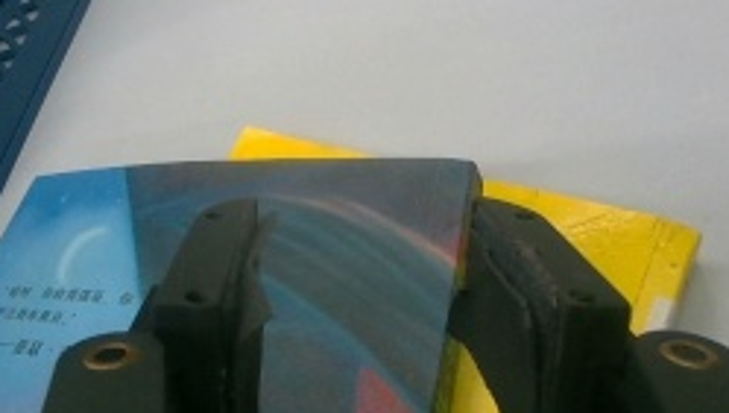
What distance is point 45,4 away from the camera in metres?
0.34

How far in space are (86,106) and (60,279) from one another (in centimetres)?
14.3

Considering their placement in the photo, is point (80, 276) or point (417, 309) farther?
point (80, 276)

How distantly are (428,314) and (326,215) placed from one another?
0.133ft

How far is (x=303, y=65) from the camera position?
0.27m

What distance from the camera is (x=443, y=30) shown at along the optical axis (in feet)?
0.82

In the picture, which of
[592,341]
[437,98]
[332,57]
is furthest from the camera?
[332,57]

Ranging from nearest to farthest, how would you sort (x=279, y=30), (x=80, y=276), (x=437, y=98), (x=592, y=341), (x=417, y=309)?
(x=592, y=341) → (x=417, y=309) → (x=80, y=276) → (x=437, y=98) → (x=279, y=30)

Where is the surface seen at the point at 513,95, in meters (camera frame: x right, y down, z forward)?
(0.050, -0.037, 0.219)

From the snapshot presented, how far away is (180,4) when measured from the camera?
33.0cm

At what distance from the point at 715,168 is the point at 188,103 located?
0.20 meters

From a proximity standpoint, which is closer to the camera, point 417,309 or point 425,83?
point 417,309

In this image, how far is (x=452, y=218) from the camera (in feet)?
0.52

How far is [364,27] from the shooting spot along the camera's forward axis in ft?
0.87

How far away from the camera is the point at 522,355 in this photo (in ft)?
0.26

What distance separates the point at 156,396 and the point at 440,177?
4.52 inches

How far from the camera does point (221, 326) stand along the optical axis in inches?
2.85

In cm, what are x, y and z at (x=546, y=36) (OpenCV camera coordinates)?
(6.3, -6.0, 23.0)

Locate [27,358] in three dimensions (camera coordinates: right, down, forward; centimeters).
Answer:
(-9.8, 4.4, 17.7)

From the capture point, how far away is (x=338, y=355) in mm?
146

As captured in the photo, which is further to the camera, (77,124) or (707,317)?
(77,124)

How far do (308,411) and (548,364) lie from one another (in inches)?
3.10

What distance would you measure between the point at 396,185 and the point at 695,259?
78mm
